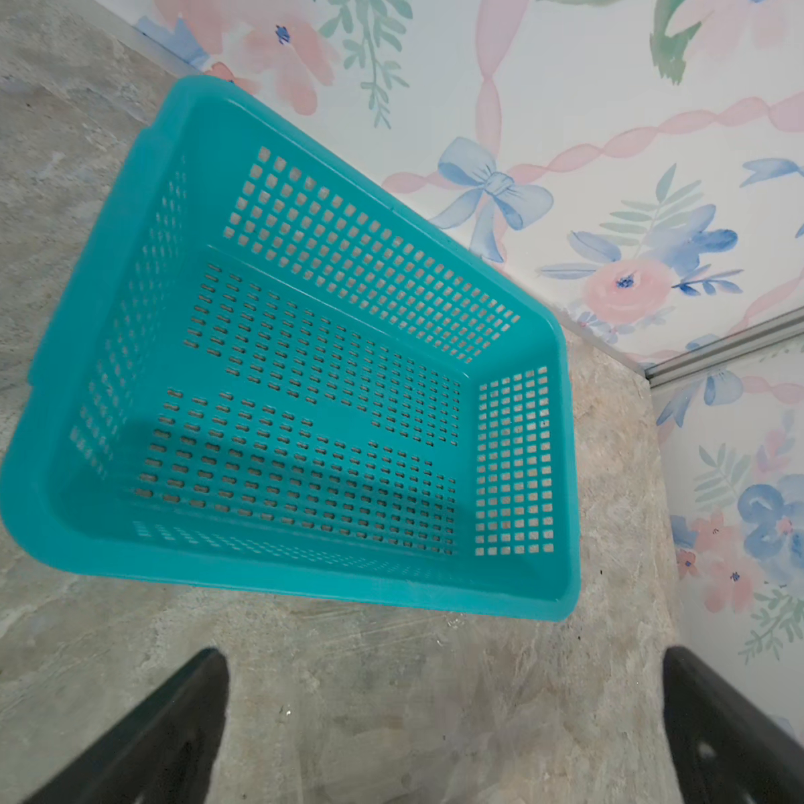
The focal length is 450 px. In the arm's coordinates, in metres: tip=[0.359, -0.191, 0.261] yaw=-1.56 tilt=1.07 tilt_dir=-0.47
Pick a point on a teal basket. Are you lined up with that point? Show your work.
Teal basket: pixel (297, 423)
Where the gripper would land if it went straight down: (180, 640)
Gap right in the image ~ 0.049 m
Gap up in the image ~ 0.140 m
Image right, in the arm's axes = (cos(yaw), sin(yaw)) = (cos(-1.56), sin(-1.56)) = (0.011, -1.000)
Image up, in the arm's axes = (-sin(yaw), cos(yaw)) = (1.000, 0.011)
Move = gap right * image right + gap up * image up = 0.049 * (0.011, -1.000) + 0.140 * (1.000, 0.011) = (0.141, -0.047) m
Target = tip + move = (0.359, -0.191) + (0.141, -0.047) = (0.500, -0.238) m
Length of the move = sqrt(0.141**2 + (-0.047)**2) = 0.149 m
Lined up (within 0.02 m)? 0.149 >= 0.02, so no
